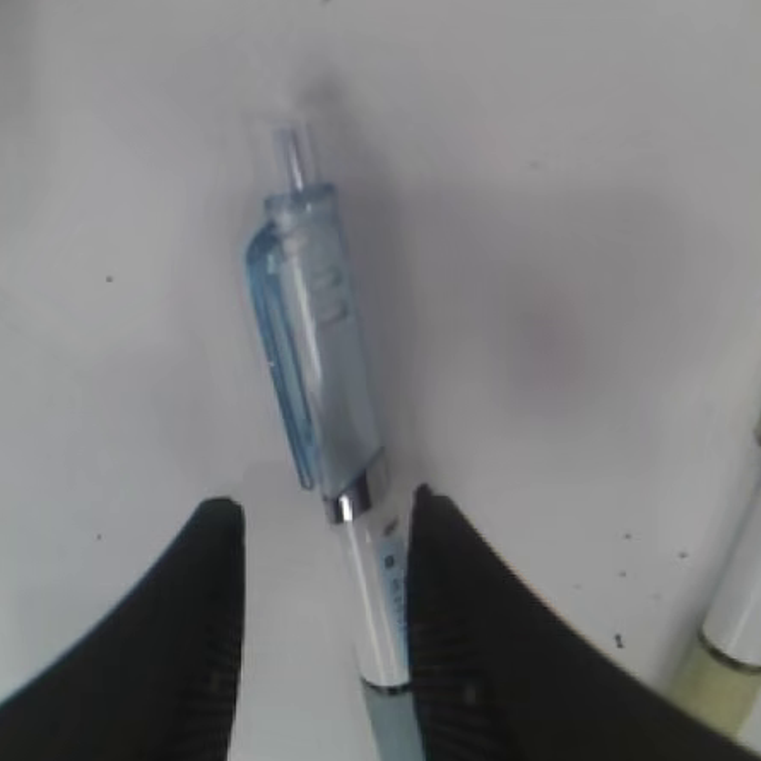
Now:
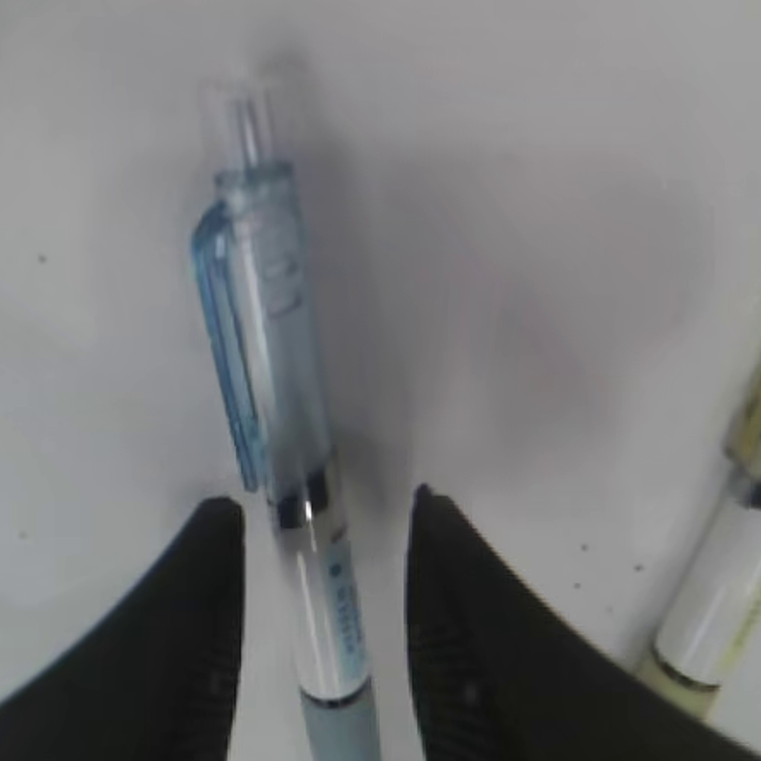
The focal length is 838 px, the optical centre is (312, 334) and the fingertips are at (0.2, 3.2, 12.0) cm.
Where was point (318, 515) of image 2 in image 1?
[369, 510]
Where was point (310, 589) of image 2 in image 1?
[366, 580]
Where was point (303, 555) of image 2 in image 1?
[358, 547]
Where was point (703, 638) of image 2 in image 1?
[748, 621]
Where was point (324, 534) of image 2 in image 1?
[377, 527]
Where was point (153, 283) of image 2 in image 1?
[211, 299]
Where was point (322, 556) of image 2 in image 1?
[376, 548]
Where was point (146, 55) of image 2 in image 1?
[200, 95]
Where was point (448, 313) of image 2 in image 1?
[483, 319]
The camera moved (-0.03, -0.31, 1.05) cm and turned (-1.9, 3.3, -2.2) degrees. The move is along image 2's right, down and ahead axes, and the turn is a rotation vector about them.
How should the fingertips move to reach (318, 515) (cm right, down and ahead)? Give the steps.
Same point in image 1: (369, 510)
Lens distortion: small
Corrected for the turn = (369, 510) rotated by (1.9, -3.3, 2.2) degrees = (314, 482)
Shift in y = 482 - 515 = -33 px
Pixels from centre = 482 - 334 = 148 px
Depth = (focal length * move down - pixels from centre * move ahead) / shift = (838 * (-0.31) - 148 * 1.05) / (-33) = (-259.78 - 155.4) / (-33) = -415.18 / (-33) = 12.6 cm
Right of the camera = (x - centre x) * depth / focal length = (318 - 312) * 12.6 / 838 = 0.1 cm
Down from the camera = (y - centre y) * depth / focal length = (515 - 334) * 12.6 / 838 = 2.7 cm
Offset = (right, down, depth) - fingertips = (0.1, 2.7, 12.6) - (0.2, 3.2, 12.0) = (-0.1, -0.5, 0.6) cm
Between the fingers? maybe
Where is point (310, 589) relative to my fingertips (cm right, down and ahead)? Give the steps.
Same point in image 1: (366, 580)
Lens distortion: small
Corrected for the turn = (366, 580) rotated by (1.9, -3.3, 2.2) degrees = (309, 551)
Shift in y = 551 - 589 = -38 px
Pixels from centre = 551 - 334 = 217 px
Depth = (focal length * move down - pixels from centre * move ahead) / shift = (838 * (-0.31) - 217 * 1.05) / (-38) = (-259.78 - 227.85) / (-38) = -487.63 / (-38) = 12.8 cm
Right of the camera = (x - centre x) * depth / focal length = (310 - 312) * 12.8 / 838 = 0.0 cm
Down from the camera = (y - centre y) * depth / focal length = (589 - 334) * 12.8 / 838 = 3.9 cm
Offset = (right, down, depth) - fingertips = (0.0, 3.9, 12.8) - (0.2, 3.2, 12.0) = (-0.2, 0.7, 0.8) cm
Between the fingers? yes
